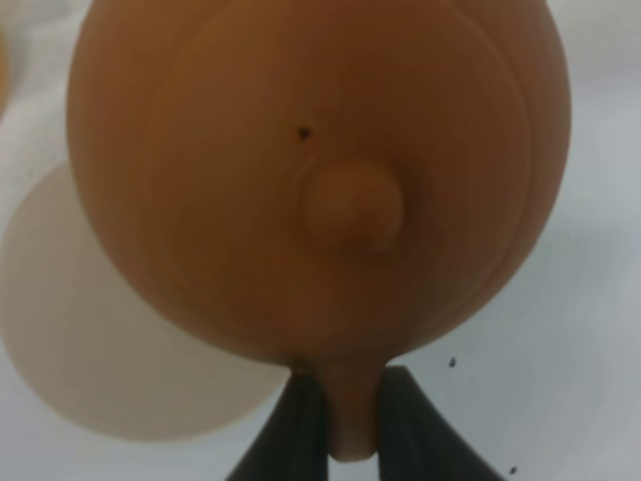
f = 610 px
**Question:** Report the depth value at the saucer at 90,342. Reply in plain English.
**Answer:** The saucer at 90,342 has a depth from the camera of 23.9 cm.

**Question:** The point at 386,429 or the point at 593,340: which one is farther away from the camera? Reply in plain English.
**Answer:** Between the point at 386,429 and the point at 593,340, the more distant from the lens is the point at 593,340.

**Question:** Check if the point at 84,327 is closer to camera than the point at 545,435.
**Answer:** Yes.

